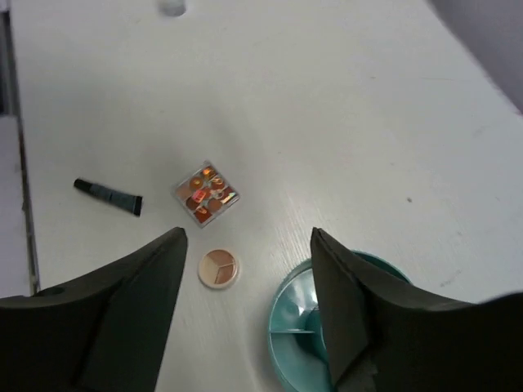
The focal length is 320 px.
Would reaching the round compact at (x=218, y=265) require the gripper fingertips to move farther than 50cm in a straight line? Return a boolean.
False

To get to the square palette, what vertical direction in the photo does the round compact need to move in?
Up

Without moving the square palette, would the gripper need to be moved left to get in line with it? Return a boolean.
True

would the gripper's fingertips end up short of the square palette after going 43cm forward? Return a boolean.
False

